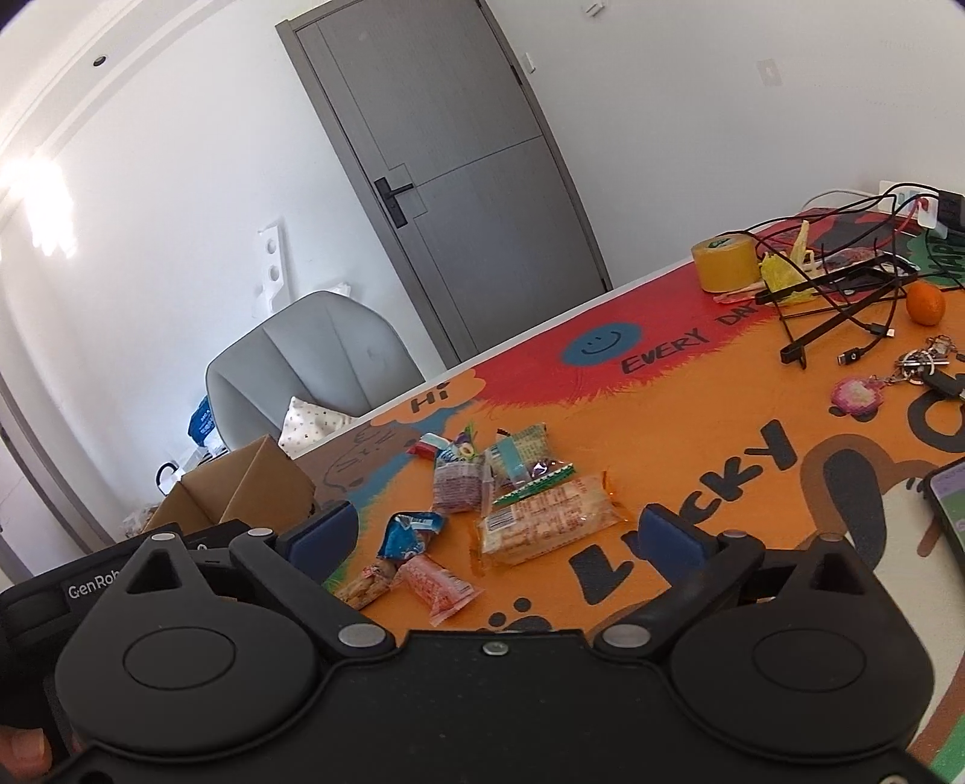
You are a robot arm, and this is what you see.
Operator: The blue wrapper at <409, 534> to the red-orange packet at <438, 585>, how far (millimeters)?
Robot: 58 millimeters
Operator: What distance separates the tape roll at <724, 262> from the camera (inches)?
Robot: 17.3 inches
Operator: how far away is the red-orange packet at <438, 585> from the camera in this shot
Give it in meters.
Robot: 0.257 meters
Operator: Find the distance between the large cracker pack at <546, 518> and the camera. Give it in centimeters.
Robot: 26.7 centimeters
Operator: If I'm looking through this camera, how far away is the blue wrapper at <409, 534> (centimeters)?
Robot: 30.6 centimeters
